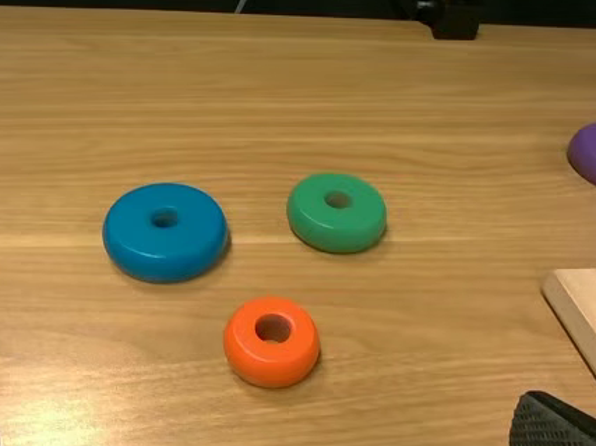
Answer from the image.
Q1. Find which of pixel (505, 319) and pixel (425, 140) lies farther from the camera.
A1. Pixel (425, 140), it's more distant.

